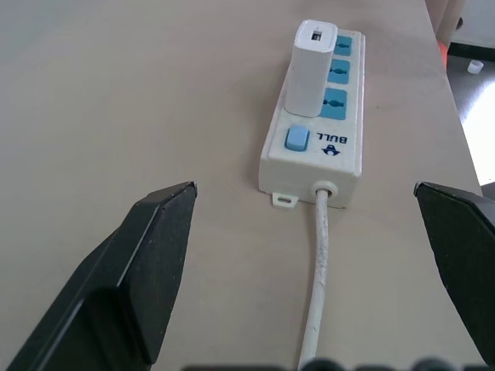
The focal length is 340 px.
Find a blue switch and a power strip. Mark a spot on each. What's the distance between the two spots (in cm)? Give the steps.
Blue switch: at (298, 134), depth: about 19.8 cm
Power strip: at (311, 153), depth: about 19.2 cm
Difference across the image: about 1.4 cm
Depth difference = 19.8 - 19.2 = 0.6 cm
Total distance = sqrt(difference across the image^2 + depth difference^2) = sqrt(1.4^2 + 0.6^2) = 1.5 cm
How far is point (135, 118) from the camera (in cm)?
25.5
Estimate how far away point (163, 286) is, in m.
0.075
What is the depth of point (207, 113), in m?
0.262
